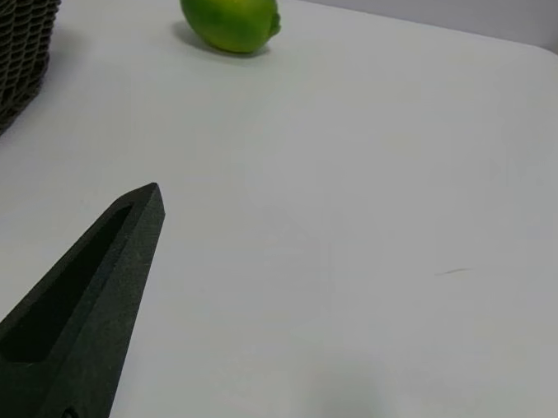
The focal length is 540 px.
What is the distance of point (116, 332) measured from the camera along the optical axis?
0.100 m

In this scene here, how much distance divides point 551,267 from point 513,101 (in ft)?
0.791

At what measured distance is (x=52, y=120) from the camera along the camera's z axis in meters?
0.349

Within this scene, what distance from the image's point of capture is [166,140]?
35.1cm

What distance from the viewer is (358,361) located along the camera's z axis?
0.229 m

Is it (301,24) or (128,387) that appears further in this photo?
(301,24)

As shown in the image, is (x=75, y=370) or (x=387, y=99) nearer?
(x=75, y=370)

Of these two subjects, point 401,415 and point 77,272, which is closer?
point 77,272

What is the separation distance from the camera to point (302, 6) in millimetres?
605

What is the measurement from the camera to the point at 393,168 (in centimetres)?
36.5

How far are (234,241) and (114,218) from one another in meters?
0.171

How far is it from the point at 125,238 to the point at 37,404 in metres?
0.040

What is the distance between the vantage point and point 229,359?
0.726 ft

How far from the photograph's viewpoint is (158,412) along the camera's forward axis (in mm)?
198

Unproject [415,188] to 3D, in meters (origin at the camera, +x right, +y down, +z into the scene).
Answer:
(0.090, -0.013, 0.348)

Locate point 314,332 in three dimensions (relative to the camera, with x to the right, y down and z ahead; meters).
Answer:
(0.016, 0.056, 0.239)

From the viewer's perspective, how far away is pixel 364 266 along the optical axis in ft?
0.918

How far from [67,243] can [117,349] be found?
179 millimetres

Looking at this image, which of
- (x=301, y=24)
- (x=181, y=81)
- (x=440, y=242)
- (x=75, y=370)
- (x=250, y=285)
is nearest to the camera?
(x=75, y=370)

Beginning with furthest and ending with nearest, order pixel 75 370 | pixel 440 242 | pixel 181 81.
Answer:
pixel 181 81 > pixel 440 242 > pixel 75 370

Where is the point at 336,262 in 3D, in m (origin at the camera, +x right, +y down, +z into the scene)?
(0.030, 0.028, 0.279)

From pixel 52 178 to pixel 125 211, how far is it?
210 mm

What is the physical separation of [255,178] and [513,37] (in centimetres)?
45.7
